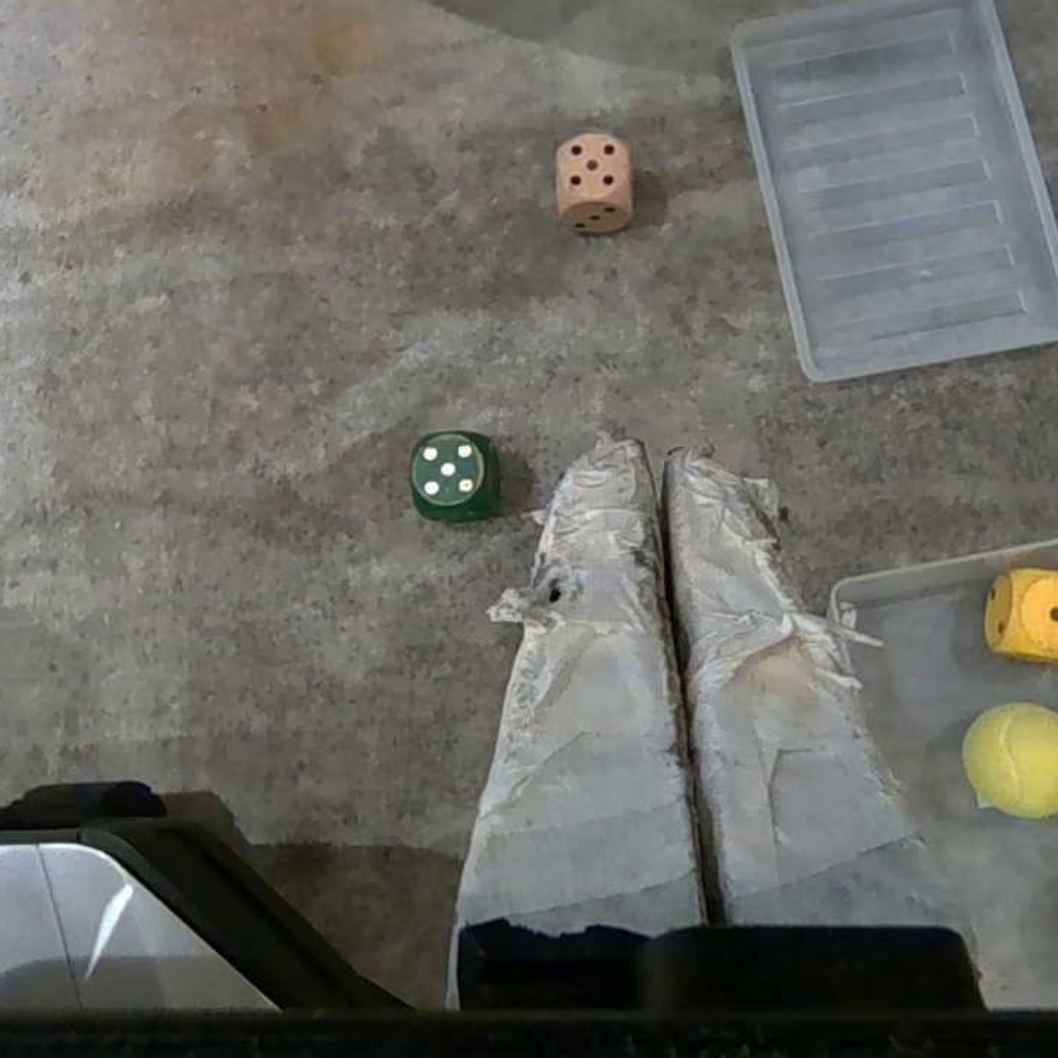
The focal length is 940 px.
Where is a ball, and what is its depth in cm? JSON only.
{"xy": [1023, 751], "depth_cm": 52.7}
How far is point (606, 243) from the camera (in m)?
0.665
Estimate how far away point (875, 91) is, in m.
0.665
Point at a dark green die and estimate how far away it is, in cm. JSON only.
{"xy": [456, 457], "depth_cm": 59.4}
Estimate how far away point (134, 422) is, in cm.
67.2
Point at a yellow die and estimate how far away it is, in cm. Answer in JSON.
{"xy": [1044, 600], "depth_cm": 54.5}
